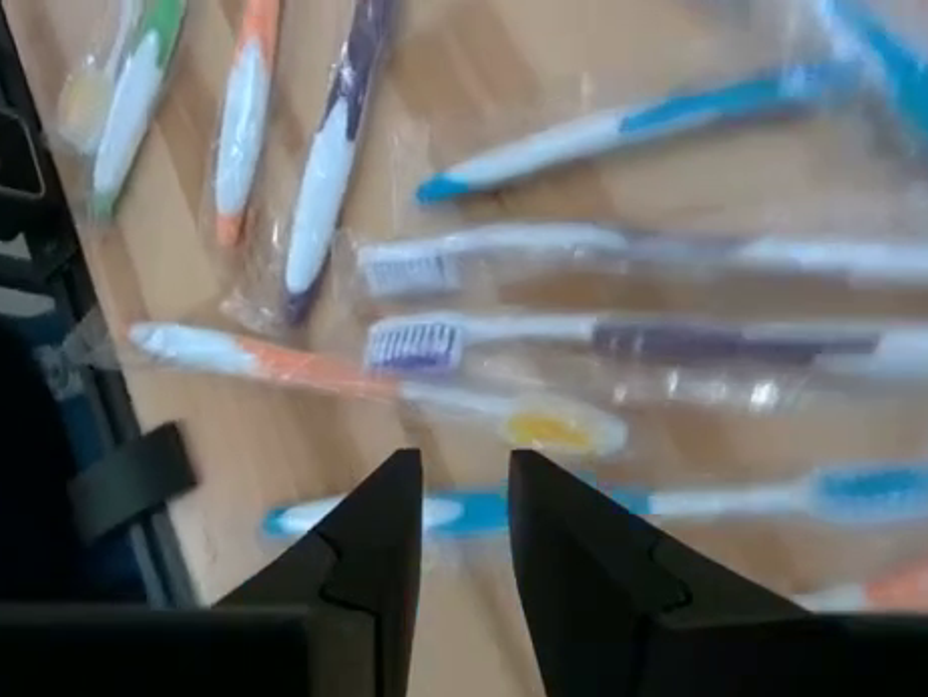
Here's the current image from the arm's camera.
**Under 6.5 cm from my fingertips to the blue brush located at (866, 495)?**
no

